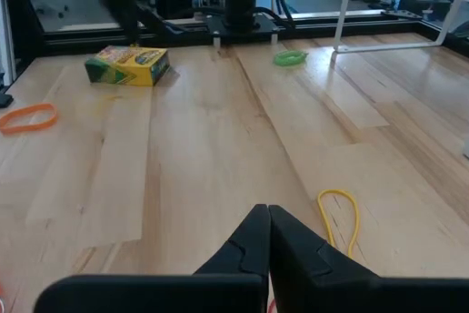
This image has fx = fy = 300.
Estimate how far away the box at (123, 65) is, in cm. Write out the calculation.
Physical size ≈ 11.2 cm
Edge pixels: (85, 63), (168, 68)
Apparent size = sqrt((168 - 85)^2 + (68 - 63)^2) = 83 px
Depth = focal length * physical size / apparent size = 300 * 11.2 / 83 = 40.5 cm
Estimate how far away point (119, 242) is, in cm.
21.7
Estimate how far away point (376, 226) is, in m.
0.228
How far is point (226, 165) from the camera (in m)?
0.284
